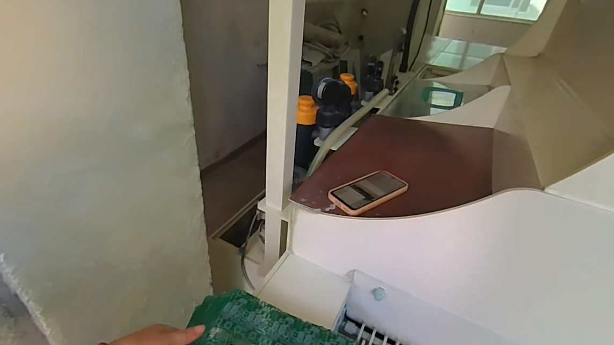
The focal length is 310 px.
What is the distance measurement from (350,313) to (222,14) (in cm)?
232.7

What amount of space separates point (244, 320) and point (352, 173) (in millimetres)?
363

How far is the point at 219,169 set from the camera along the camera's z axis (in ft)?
8.499

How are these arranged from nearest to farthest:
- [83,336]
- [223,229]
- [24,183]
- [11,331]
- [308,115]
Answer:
[24,183] → [11,331] → [83,336] → [308,115] → [223,229]

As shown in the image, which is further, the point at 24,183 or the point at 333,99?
the point at 333,99

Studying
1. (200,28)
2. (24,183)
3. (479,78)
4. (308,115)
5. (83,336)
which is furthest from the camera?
(200,28)

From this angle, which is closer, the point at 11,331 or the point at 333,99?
the point at 11,331

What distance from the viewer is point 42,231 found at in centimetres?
41.8

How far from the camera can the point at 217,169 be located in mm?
2586

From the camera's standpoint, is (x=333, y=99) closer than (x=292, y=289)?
No

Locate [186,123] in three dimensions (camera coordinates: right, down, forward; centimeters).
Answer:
(-23.5, -9.6, 59.5)

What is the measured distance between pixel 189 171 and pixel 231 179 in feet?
6.565

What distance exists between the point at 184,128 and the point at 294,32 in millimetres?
279

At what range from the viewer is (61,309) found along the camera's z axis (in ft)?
1.570

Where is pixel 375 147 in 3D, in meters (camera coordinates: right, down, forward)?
(0.178, -0.065, 0.790)

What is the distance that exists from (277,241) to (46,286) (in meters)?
0.412

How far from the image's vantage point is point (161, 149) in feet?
1.842

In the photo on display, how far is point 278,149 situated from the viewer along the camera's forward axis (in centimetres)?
59.3

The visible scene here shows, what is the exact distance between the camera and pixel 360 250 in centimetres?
57.9

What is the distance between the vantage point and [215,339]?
0.449 meters

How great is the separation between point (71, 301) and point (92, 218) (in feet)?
0.466

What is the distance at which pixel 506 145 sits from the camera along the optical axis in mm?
746

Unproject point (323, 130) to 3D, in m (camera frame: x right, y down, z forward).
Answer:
(0.043, -0.110, 0.810)
